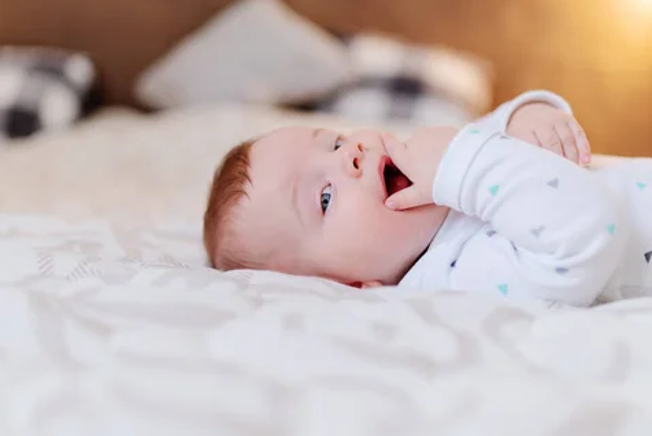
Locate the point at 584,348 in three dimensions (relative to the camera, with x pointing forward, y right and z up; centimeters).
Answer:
(65, 21, -11)

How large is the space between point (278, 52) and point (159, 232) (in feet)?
4.59

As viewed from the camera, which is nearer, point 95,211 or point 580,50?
point 95,211

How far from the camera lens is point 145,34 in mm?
2791

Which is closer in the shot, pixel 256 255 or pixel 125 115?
pixel 256 255

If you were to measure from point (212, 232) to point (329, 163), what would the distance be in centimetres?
18

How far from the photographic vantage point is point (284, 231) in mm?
971

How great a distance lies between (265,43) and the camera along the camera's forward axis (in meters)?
2.53

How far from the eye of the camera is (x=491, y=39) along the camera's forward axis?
2691 millimetres

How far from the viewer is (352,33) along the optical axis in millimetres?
2632

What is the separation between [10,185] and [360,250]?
3.53ft

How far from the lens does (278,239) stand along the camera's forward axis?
0.98 metres

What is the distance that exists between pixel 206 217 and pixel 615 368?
1.94ft

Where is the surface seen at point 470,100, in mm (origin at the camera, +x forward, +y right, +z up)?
(2476, 445, 361)

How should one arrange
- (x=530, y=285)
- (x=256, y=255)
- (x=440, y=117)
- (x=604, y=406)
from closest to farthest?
(x=604, y=406), (x=530, y=285), (x=256, y=255), (x=440, y=117)

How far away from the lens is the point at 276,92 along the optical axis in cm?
250

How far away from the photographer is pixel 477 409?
0.57m

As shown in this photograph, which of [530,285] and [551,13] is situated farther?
[551,13]

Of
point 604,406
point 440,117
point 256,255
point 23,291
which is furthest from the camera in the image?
point 440,117

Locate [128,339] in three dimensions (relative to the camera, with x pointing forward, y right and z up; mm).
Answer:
(646, -160, -98)

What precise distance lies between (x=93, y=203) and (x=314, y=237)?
729mm

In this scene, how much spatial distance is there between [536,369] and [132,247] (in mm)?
644

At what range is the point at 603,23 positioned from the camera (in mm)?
2652
